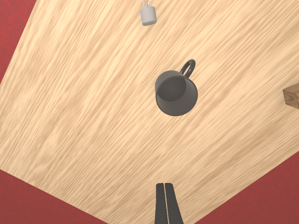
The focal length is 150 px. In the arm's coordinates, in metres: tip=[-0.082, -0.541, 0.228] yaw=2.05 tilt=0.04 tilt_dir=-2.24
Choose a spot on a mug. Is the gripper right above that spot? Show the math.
Mug: pixel (176, 91)
Going straight down, the gripper lands at: (155, 90)
Gap right in the image ≈ 0.055 m
Gap up in the image ≈ 0.000 m
Image right, in the arm's axes = (cos(yaw), sin(yaw)) = (cos(2.05), sin(2.05)) = (-0.461, 0.887)
Image up, in the arm's axes = (-sin(yaw), cos(yaw)) = (-0.887, -0.461)
Move = gap right × image right + gap up × image up = 0.055 × (-0.461, 0.887) + 0.000 × (-0.887, -0.461) = (-0.025, 0.049) m
New position = tip + move = (-0.082, -0.541) + (-0.025, 0.049) = (-0.107, -0.492) m
Distance to move = √((-0.025)² + 0.049²) = 0.055 m
Lined up (within 0.02 m)? 0.055 ≥ 0.02, so no
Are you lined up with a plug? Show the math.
Plug: pixel (148, 14)
Going straight down, the gripper lands at: (155, 90)
Gap right in the image ≈ -0.015 m
Gap up in the image ≈ 0.164 m
Image right, in the arm's axes = (cos(yaw), sin(yaw)) = (cos(2.05), sin(2.05)) = (-0.461, 0.887)
Image up, in the arm's axes = (-sin(yaw), cos(yaw)) = (-0.887, -0.461)
Move = gap right × image right + gap up × image up = -0.015 × (-0.461, 0.887) + 0.164 × (-0.887, -0.461) = (-0.139, -0.089) m
New position = tip + move = (-0.082, -0.541) + (-0.139, -0.089) = (-0.221, -0.630) m
Distance to move = √((-0.139)² + (-0.089)²) = 0.165 m
Lined up (within 0.02 m)? 0.165 ≥ 0.02, so no
